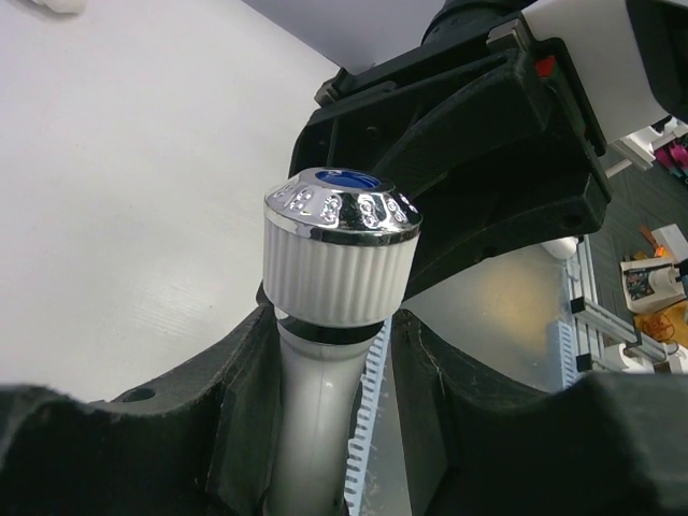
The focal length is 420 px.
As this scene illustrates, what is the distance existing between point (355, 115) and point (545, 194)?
0.074m

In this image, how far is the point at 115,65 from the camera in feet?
1.646

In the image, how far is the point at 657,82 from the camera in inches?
4.85

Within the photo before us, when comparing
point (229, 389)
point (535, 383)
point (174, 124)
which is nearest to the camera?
point (229, 389)

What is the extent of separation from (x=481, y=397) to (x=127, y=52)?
606mm

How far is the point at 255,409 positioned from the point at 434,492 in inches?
1.54

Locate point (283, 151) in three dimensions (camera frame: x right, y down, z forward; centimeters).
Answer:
(-8.6, -15.1, 58.3)

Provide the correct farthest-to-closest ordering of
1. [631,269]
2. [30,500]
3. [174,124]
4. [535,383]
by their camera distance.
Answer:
[631,269] → [535,383] → [174,124] → [30,500]

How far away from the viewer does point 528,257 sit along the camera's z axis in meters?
0.775

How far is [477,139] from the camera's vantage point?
12.8 centimetres

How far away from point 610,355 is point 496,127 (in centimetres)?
80.5

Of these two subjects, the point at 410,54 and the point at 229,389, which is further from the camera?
the point at 410,54

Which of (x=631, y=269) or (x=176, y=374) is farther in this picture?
(x=631, y=269)

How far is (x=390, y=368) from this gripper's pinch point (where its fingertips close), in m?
0.400

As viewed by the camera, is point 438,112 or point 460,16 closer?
point 438,112

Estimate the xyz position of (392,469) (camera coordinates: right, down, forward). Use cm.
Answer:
(5.4, 23.5, 47.1)

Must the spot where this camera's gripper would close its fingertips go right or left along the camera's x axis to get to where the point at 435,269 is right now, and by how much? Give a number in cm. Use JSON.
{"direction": "right", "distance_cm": 3.9}

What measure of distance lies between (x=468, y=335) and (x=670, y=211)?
383.6 centimetres

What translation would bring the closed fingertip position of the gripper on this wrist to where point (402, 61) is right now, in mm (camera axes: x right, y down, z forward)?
(25, -92, 6)

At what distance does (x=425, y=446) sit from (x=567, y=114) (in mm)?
108

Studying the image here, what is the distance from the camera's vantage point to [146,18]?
554 mm

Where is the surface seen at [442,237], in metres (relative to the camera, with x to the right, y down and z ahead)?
(0.039, -0.009, 0.169)

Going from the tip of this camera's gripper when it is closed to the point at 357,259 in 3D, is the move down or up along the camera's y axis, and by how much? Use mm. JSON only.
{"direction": "up", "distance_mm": 18}

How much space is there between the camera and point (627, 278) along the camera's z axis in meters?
2.554

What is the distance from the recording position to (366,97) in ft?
0.513

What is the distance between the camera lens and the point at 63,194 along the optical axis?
1.352 ft

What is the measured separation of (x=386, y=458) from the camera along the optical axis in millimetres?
472
